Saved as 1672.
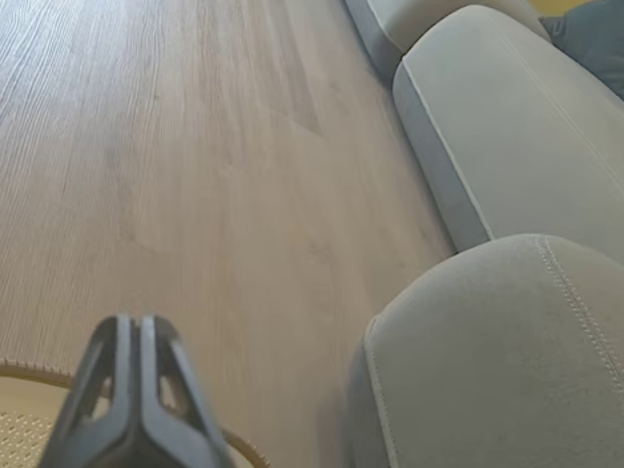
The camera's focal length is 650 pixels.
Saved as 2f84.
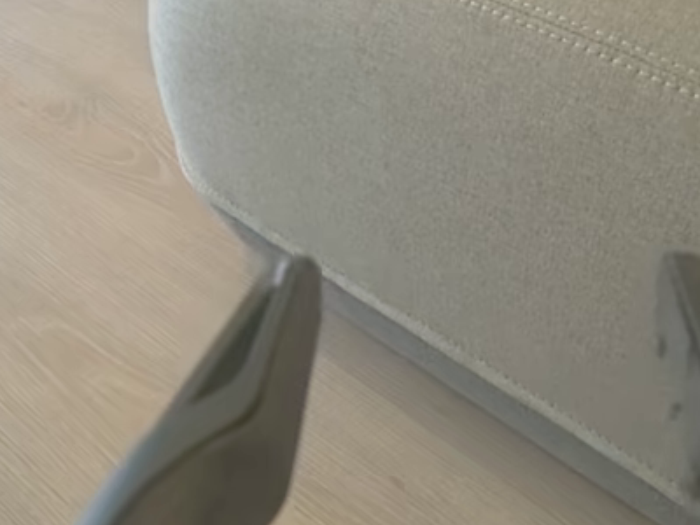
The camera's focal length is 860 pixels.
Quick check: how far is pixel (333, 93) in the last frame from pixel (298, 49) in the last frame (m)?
approx. 0.033 m
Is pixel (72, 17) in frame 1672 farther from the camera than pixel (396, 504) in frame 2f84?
yes
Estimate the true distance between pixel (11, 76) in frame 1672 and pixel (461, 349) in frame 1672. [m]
approx. 0.700 m
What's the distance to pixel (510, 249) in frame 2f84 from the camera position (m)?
approx. 0.441 m
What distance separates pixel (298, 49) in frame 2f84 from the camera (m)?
approx. 0.491 m
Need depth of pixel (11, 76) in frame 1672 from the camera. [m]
approx. 0.895 m
